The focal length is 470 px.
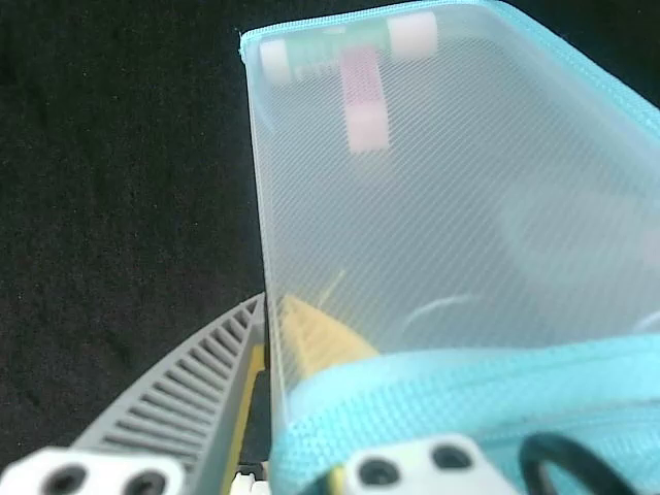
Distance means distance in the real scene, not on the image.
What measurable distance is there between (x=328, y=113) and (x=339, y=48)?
0.030 meters

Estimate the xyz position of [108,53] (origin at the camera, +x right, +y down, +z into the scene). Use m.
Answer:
(-0.096, -0.086, 0.216)

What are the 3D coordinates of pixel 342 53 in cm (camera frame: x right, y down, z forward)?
(1.0, -8.2, 20.4)

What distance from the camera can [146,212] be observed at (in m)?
0.236

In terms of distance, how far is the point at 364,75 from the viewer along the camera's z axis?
0.663ft

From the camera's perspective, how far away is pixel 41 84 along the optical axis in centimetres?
22.0

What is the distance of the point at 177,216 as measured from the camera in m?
0.237

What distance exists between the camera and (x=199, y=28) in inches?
8.40

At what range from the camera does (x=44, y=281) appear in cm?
24.6

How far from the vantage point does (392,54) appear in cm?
20.4

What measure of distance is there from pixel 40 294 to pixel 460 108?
0.228 m

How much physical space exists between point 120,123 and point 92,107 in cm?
1.4

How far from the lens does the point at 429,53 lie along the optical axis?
0.204 metres

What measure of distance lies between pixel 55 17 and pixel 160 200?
3.67 inches

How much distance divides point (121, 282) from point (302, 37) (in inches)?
5.99

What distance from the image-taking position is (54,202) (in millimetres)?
235

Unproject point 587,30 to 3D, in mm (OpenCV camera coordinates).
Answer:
(122, -96, 214)
